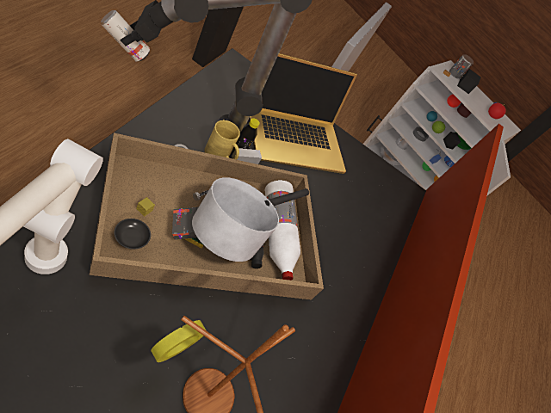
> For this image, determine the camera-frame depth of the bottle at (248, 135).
About 1.48 metres.
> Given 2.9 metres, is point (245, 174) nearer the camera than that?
Yes.
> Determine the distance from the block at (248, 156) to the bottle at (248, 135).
About 0.07 metres.
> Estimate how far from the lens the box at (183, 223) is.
About 1.26 metres.
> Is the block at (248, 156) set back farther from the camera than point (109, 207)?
Yes.
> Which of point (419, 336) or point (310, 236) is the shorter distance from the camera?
Point (419, 336).
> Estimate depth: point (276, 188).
About 1.43 metres.
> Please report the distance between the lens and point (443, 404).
About 2.18 metres.
